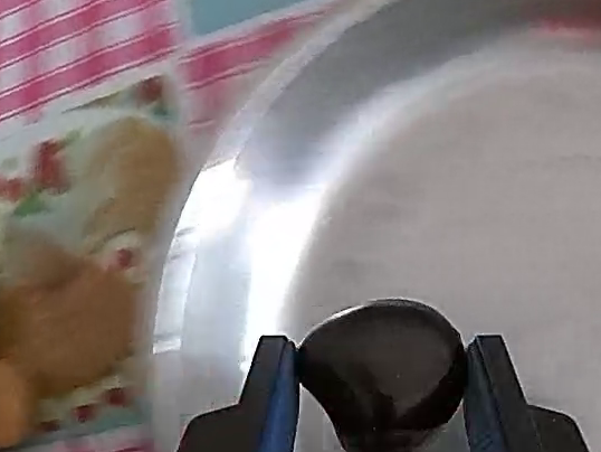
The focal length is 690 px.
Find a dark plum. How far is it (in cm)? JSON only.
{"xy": [385, 380], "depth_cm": 11.3}
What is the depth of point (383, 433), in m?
0.112
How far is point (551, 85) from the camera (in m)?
0.209
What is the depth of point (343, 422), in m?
0.114
